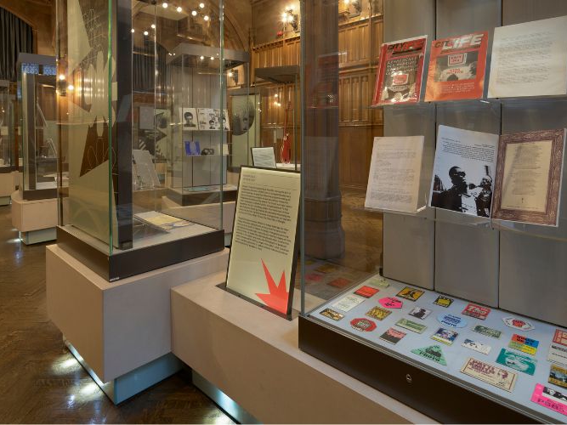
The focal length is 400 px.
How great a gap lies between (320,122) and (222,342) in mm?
1044

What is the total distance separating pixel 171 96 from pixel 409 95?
1.79 meters

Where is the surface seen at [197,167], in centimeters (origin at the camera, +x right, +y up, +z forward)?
(-68, 36, 315)

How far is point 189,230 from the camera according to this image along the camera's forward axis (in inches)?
98.3

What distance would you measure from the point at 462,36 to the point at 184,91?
6.68 ft

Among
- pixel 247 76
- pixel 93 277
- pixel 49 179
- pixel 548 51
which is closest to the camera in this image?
pixel 548 51

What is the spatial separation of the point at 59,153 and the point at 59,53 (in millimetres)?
638

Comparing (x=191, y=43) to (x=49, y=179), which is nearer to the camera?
(x=191, y=43)

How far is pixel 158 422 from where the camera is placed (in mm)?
1944

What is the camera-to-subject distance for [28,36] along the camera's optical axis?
12.0 m

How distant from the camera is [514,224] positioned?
1208mm

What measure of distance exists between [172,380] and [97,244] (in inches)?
34.7

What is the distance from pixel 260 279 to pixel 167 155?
1.26 meters

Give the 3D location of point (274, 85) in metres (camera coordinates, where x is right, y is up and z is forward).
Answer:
(-0.21, 2.87, 9.05)

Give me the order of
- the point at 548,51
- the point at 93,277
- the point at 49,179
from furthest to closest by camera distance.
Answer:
the point at 49,179, the point at 93,277, the point at 548,51

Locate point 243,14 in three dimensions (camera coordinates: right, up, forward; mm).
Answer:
(-1159, 5735, 11559)

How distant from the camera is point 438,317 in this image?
140cm

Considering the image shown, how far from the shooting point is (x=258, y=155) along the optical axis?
21.7ft

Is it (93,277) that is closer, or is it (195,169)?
(93,277)

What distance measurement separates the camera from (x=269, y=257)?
192cm

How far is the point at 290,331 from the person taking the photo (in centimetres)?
163

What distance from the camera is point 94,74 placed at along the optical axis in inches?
80.6
